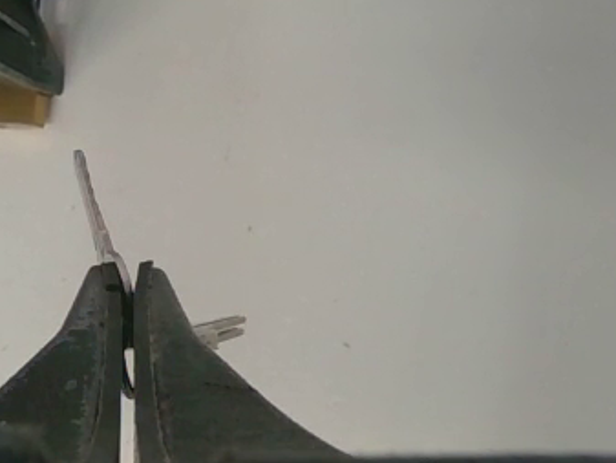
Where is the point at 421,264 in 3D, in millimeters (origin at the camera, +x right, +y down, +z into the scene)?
(39, 12, 304)

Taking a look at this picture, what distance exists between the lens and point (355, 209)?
1.027 feet

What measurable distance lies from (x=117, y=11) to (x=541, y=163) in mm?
195

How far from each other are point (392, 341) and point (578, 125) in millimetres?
99

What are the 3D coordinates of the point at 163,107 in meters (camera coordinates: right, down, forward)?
(-0.064, -0.055, 0.346)

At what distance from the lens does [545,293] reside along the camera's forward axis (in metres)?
0.290

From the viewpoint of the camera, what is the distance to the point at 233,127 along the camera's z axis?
333 mm

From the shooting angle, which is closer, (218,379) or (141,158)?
(218,379)

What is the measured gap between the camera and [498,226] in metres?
0.295

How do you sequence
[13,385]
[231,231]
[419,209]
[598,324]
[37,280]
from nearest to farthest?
1. [13,385]
2. [598,324]
3. [419,209]
4. [231,231]
5. [37,280]

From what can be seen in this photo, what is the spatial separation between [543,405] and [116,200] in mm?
190

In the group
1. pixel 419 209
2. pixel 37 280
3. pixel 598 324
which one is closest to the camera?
pixel 598 324

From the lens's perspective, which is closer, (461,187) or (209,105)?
(461,187)

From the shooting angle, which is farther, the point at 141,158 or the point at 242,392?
the point at 141,158

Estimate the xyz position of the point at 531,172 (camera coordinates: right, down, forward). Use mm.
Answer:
(74, -21, 292)

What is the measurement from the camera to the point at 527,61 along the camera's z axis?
294 mm

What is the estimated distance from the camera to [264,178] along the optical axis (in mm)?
327

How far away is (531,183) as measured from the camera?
292 millimetres

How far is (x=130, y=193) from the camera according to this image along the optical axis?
350 mm

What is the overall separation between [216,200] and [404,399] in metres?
0.108

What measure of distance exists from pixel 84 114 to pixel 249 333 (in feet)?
0.428

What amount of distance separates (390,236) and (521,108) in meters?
0.064

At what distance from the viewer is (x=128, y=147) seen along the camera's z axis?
35.1 cm
